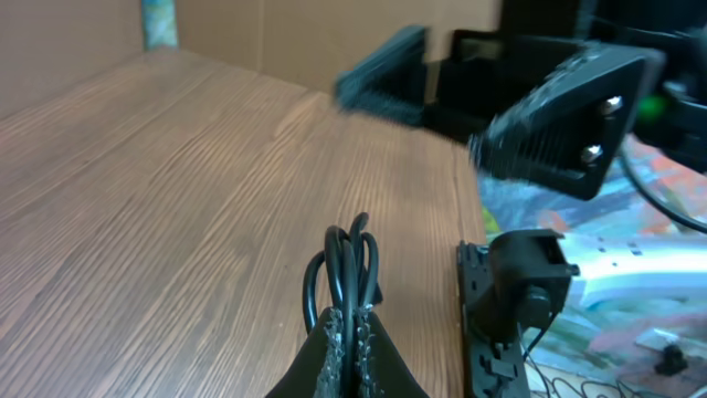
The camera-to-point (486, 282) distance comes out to 515mm.
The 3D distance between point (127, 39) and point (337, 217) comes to 621mm.
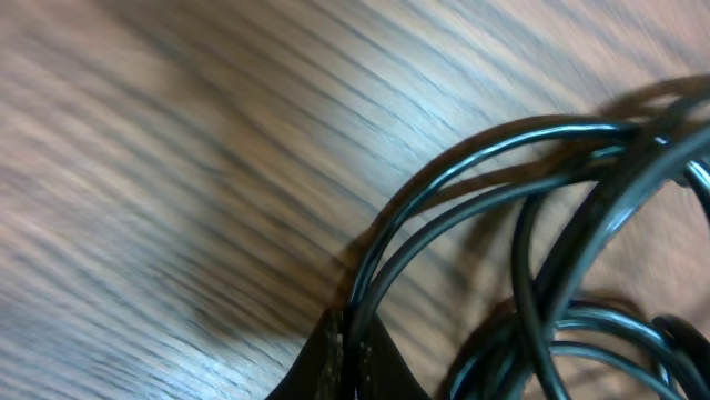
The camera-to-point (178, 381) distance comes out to 94mm.
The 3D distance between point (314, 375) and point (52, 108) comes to 79mm.
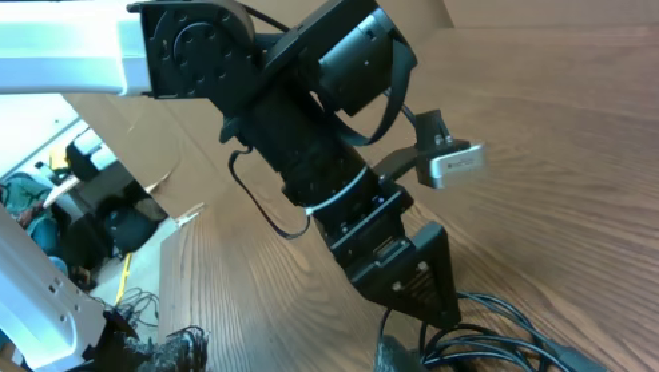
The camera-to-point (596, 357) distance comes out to 318mm.
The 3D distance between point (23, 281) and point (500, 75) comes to 681mm.
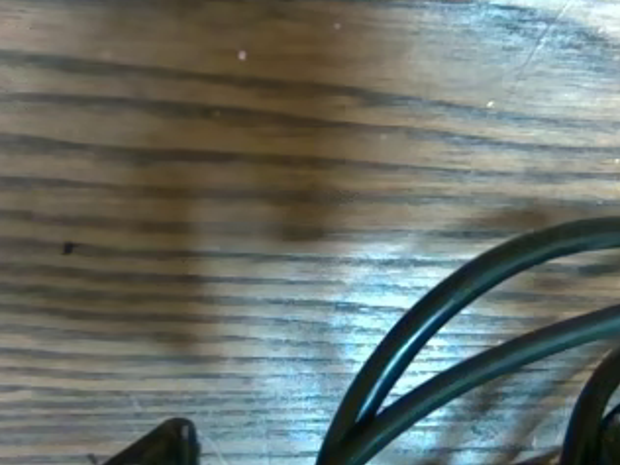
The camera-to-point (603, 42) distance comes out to 91mm.
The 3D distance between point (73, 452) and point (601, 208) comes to 102mm.
